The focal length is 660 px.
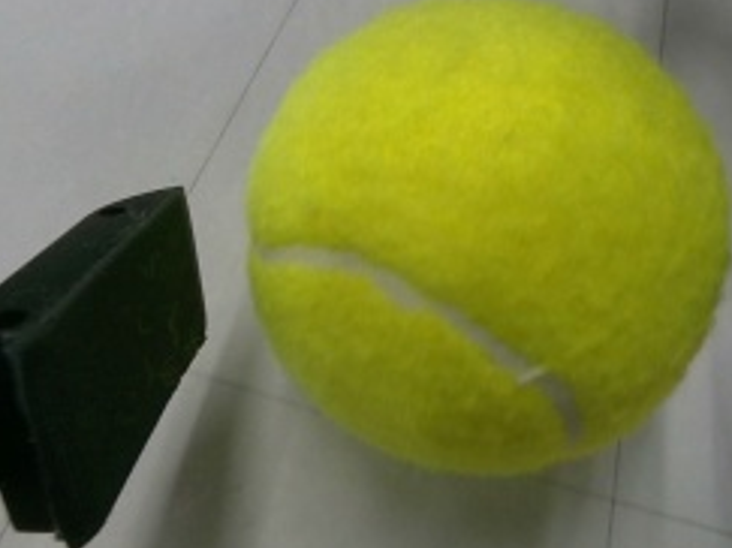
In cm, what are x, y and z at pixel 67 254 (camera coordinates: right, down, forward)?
(-3.1, -0.2, 7.3)

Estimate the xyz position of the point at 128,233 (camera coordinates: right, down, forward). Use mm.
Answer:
(-26, -5, 76)

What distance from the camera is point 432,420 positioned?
2.83 inches

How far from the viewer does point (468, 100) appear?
0.07 m

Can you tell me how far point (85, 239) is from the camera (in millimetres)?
75

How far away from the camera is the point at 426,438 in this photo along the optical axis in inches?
2.91

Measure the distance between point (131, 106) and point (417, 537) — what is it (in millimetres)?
105

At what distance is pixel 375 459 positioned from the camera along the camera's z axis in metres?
0.11

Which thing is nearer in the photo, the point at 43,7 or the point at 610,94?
the point at 610,94

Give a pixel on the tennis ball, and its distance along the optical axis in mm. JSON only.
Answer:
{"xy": [489, 233], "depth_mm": 65}

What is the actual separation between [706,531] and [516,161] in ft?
0.28

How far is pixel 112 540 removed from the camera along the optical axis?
104 millimetres

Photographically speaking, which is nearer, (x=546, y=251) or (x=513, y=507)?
(x=546, y=251)

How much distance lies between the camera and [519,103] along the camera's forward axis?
0.223 ft

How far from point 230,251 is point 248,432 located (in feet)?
0.12

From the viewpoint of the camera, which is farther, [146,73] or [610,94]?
[146,73]

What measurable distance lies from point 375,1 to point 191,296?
11.0 centimetres

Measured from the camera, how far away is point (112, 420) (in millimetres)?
70
